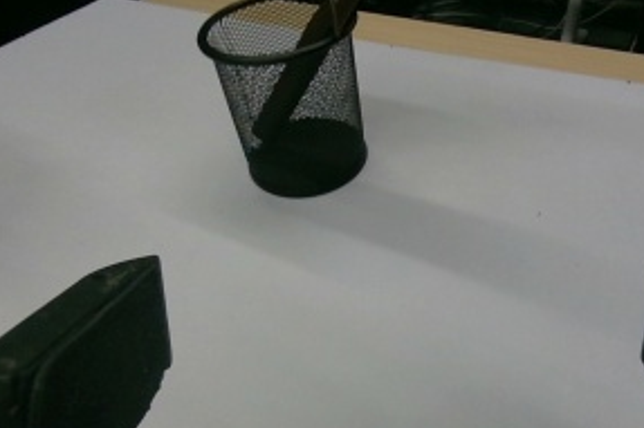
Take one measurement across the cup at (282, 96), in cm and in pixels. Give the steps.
Real size ≈ 7.6 cm
Edge pixels: (232, 117), (355, 68)
Size in the image = √((355 - 232)² + (117 - 68)²) = 132 px
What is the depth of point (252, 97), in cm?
26.5
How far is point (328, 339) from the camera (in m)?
0.244
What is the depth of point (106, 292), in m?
0.072
